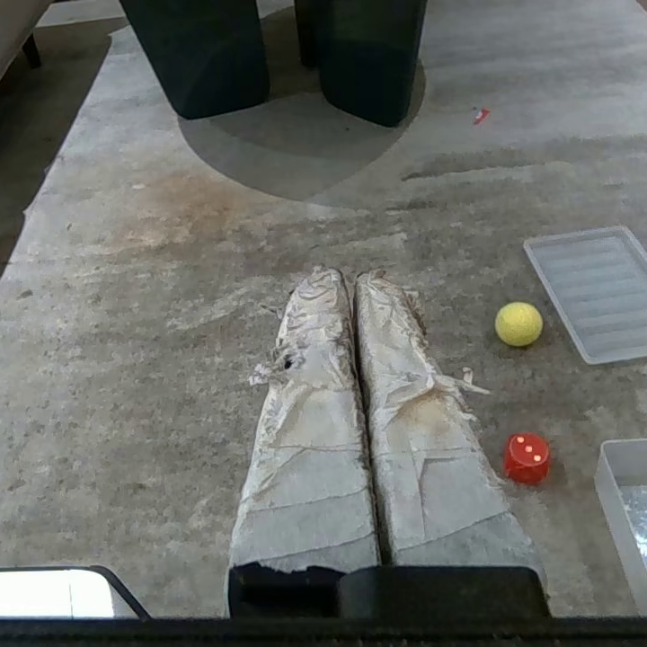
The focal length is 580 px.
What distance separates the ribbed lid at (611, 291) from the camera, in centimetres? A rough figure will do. Somewhere near 91 centimetres.
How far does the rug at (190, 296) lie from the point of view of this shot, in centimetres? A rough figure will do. About 102 centimetres from the camera.
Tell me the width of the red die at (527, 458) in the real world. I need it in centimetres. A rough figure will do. I'd estimate 5 centimetres.
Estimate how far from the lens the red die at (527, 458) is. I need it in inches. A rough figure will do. Somewhere near 27 inches.
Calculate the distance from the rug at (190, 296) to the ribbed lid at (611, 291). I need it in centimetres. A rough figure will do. It comes to 70 centimetres.
